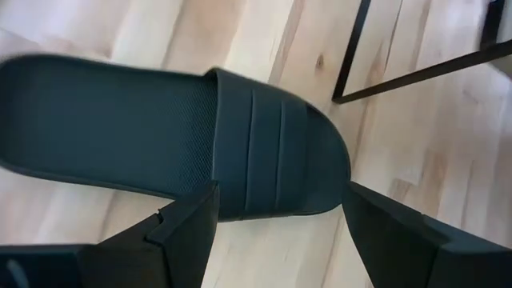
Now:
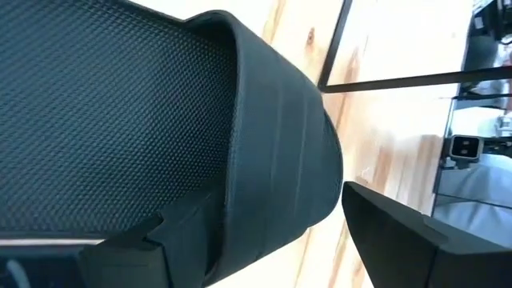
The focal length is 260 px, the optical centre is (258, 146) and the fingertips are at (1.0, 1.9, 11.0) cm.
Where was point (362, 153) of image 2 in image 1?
[398, 155]
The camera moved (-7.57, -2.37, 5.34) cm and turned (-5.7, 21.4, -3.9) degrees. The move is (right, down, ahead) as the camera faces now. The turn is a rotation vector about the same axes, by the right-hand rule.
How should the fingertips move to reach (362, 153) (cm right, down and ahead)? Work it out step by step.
Same point in image 1: (398, 155)
Lens distortion: small
With the camera's turn undone = (398, 155) rotated by (5.7, -21.4, 3.9) degrees = (290, 135)
Parallax in x = 290 - 362 = -72 px
Pixels from centre = 290 - 258 = 32 px
Depth = (focal length · move right - pixels from centre · move ahead) / parallax = (260 · (-7.57) - 32 · 5.34) / (-72) = (-1968.2 - 170.88) / (-72) = -2139.08 / (-72) = 29.7 cm
Right of the camera = (x - centre x) · depth / focal length = (362 - 258) · 29.7 / 260 = 11.9 cm
Down from the camera = (y - centre y) · depth / focal length = (153 - 146) · 29.7 / 260 = 0.8 cm
From the fingertips = (right, down, depth) - fingertips = (11.9, 0.8, 29.7) - (1.0, 1.9, 11.0) = (10.9, -1.1, 18.7) cm
If I closed now, would that point be between the fingertips? no
